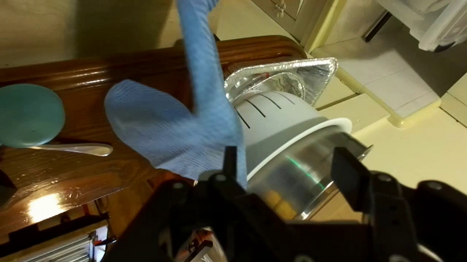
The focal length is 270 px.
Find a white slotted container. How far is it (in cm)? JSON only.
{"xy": [274, 116], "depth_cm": 39.5}
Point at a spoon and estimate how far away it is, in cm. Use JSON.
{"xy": [91, 149], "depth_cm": 37.6}
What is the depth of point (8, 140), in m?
0.28
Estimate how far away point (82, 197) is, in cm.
43.7
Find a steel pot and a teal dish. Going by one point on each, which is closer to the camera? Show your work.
Steel pot: pixel (292, 174), depth ≈ 34.2 cm
Teal dish: pixel (31, 115), depth ≈ 28.4 cm
Comparison: 28.4 < 34.2
Closer to the camera: teal dish
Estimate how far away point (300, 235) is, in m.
0.09
